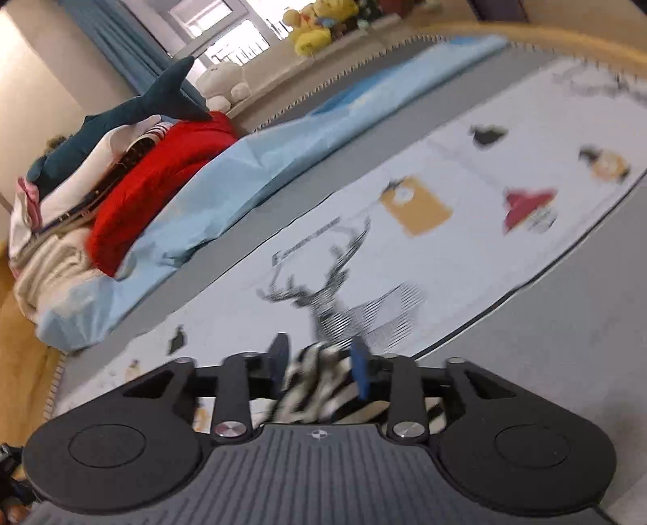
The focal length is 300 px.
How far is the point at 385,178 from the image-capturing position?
43.4 cm

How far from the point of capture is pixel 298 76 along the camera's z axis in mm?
997

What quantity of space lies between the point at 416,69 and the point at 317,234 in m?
0.571

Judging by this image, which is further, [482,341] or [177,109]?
[177,109]

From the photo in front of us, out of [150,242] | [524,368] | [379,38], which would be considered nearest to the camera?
[524,368]

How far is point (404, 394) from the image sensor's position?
2.82 inches

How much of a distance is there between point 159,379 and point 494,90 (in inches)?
24.58

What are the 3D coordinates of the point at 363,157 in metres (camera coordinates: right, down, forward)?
(0.075, -0.203, 0.510)

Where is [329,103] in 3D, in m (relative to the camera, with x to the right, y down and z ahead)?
(0.024, -0.497, 0.797)

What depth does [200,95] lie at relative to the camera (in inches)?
45.71

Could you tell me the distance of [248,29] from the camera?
57.08 inches

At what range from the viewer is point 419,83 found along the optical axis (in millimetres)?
563

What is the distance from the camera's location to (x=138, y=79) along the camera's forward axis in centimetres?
126.0

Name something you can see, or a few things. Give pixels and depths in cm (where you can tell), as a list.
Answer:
- shark plush [134, 117]: 73.1 cm
- red blanket [158, 190]: 67.5 cm
- garment [320, 384]

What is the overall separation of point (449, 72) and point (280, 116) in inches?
26.28

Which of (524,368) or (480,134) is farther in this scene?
(480,134)

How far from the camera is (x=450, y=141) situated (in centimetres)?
40.0

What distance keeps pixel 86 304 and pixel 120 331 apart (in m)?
0.212
